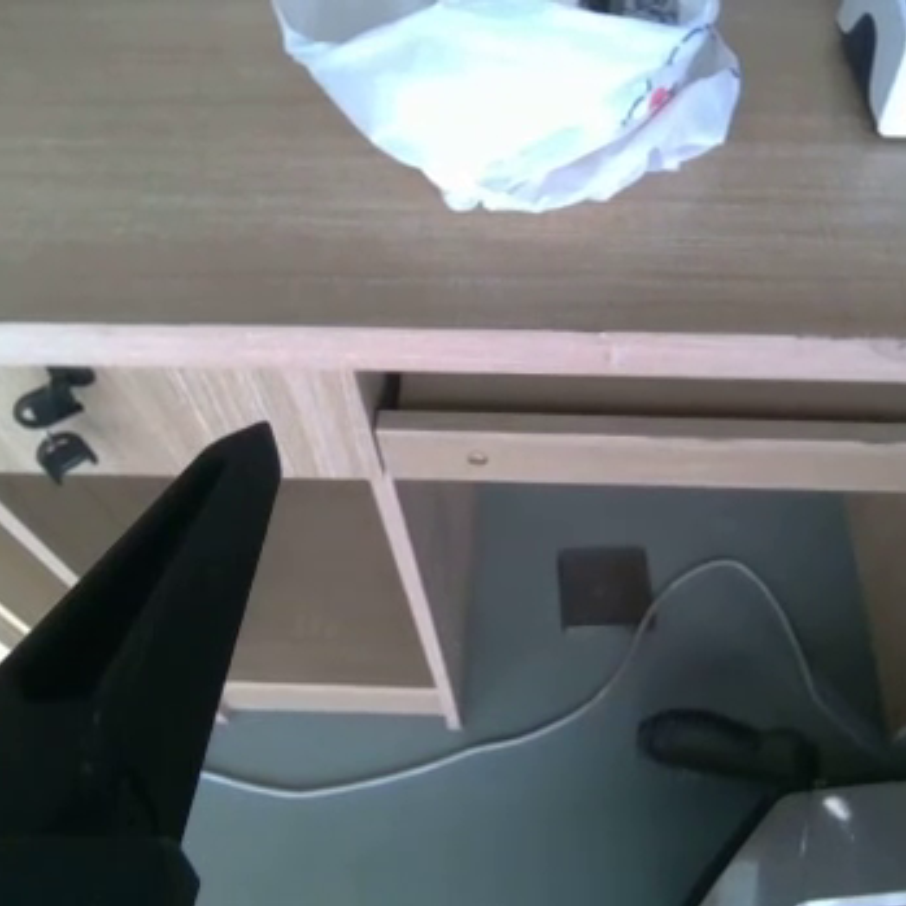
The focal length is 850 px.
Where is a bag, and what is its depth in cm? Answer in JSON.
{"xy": [536, 99], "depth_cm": 38.3}
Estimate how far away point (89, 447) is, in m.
0.467
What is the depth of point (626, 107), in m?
0.391
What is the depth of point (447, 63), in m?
0.377
